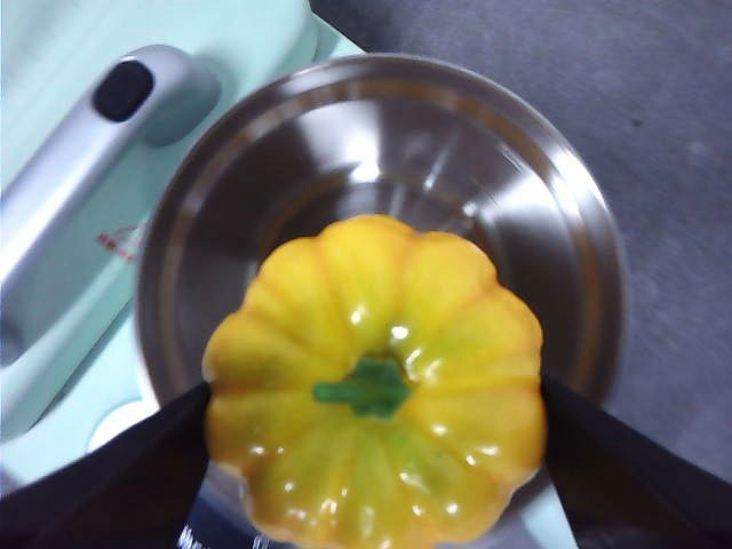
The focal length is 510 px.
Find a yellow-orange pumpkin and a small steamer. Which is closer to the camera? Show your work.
Yellow-orange pumpkin: at (376, 379), depth ≈ 9.9 cm
Small steamer: at (378, 206), depth ≈ 20.3 cm
Depths: 9.9 < 20.3
Closer: yellow-orange pumpkin
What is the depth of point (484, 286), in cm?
10.9
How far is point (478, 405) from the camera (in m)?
0.096
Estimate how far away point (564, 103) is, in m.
0.315
